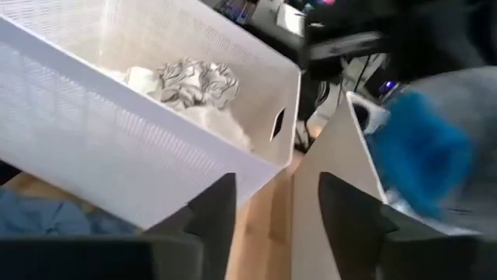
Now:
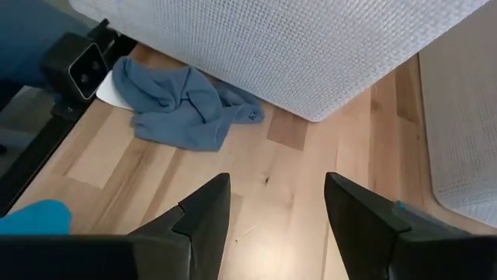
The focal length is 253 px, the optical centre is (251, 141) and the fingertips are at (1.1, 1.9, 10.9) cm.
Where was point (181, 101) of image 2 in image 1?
[48, 232]
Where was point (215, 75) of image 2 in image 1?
[96, 204]
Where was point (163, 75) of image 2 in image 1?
[34, 207]
